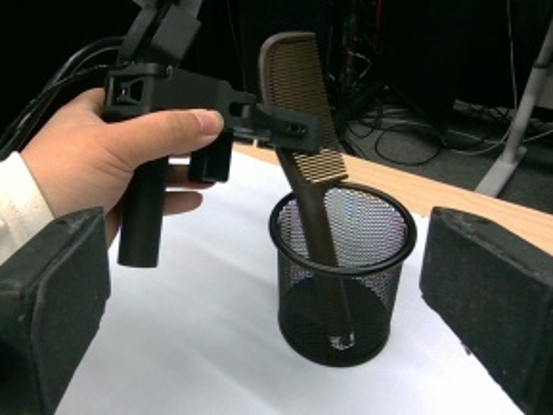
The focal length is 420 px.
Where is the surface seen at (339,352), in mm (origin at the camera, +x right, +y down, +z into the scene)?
(42, 98, 287)

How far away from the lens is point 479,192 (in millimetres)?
1512

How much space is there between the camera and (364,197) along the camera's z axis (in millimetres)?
297

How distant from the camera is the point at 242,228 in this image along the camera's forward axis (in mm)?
418

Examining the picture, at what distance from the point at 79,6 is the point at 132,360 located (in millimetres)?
925

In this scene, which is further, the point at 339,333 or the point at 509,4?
the point at 509,4

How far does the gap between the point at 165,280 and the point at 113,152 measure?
0.654 ft

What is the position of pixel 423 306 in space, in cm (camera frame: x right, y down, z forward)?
(11.3, 7.7, 33.8)

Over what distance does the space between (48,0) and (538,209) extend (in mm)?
1577

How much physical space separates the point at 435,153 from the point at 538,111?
0.451 metres

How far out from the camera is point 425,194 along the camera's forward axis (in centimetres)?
49.1

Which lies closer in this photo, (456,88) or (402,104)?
(456,88)

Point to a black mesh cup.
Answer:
(343, 270)

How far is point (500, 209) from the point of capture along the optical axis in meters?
0.468

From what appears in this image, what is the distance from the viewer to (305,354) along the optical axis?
298 millimetres

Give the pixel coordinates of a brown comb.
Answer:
(301, 90)

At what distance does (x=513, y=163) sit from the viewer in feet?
5.315

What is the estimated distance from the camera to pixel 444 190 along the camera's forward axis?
49.7cm

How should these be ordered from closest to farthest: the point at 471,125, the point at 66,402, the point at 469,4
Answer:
the point at 66,402
the point at 469,4
the point at 471,125
